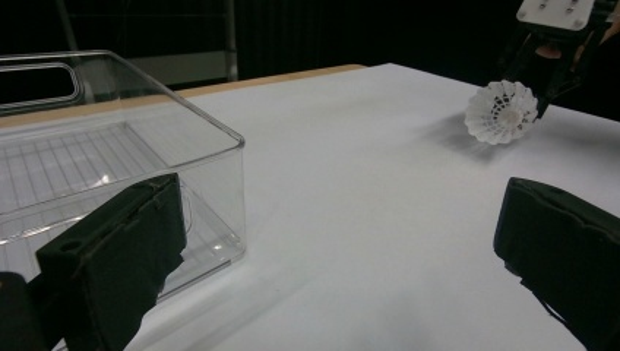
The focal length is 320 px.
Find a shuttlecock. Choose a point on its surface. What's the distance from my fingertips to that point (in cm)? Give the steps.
Where the fingertips would meet: pixel (337, 196), depth: about 11.4 cm
Shuttlecock: pixel (500, 111), depth: about 33.7 cm
Forward = object depth - fingertip depth = 33.7 - 11.4 = 22.3 cm
Right of the fingertips: about 19.4 cm
Down from the fingertips: about -7.6 cm
Straight-line distance = sqrt(forward^2 + right^2 + down^2) = sqrt(22.3^2 + 19.4^2 + (-7.6)^2) = 30.5 cm
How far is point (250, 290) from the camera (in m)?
0.181
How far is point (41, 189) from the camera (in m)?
0.243
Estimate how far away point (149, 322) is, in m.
0.160
